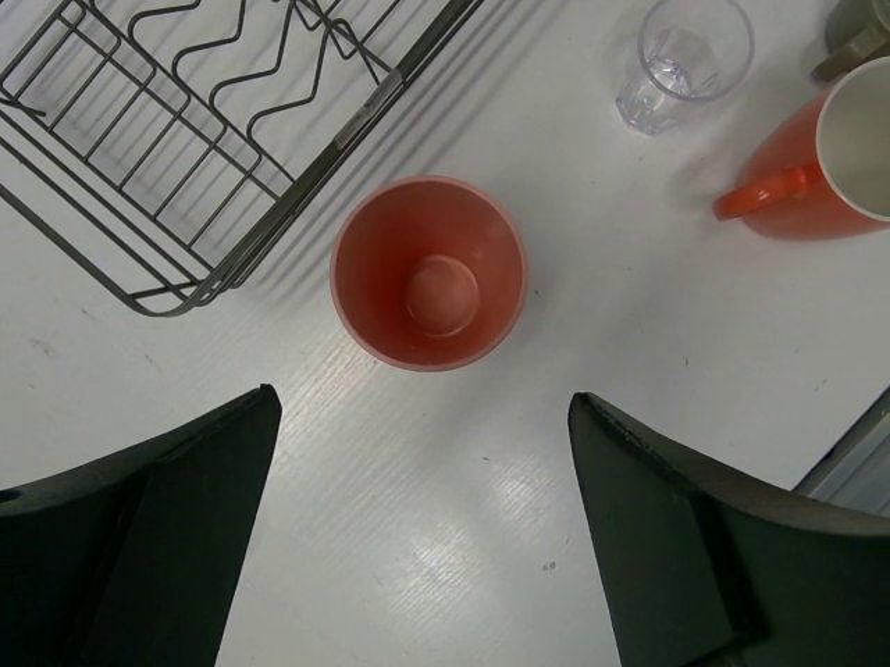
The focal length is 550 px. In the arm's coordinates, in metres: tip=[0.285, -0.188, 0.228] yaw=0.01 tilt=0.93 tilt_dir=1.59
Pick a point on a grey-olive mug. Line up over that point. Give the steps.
Grey-olive mug: pixel (865, 35)
Going straight down, the gripper lands at: (440, 379)
Gap right in the picture ≈ 0.252 m
Gap up in the picture ≈ 0.206 m
Picture right, in the arm's axes = (cos(yaw), sin(yaw)) = (cos(0.01), sin(0.01)) = (1.000, 0.010)
Picture up, in the arm's axes = (-sin(yaw), cos(yaw)) = (-0.010, 1.000)
Move = gap right × picture right + gap up × picture up = 0.252 × (1.000, 0.010) + 0.206 × (-0.010, 1.000) = (0.250, 0.209) m
Goal = tip + move = (0.285, -0.188) + (0.250, 0.209) = (0.535, 0.021) m
Distance to move = √(0.250² + 0.209²) = 0.326 m
Already lined up (within 0.02 m)? 0.326 ≥ 0.02, so no
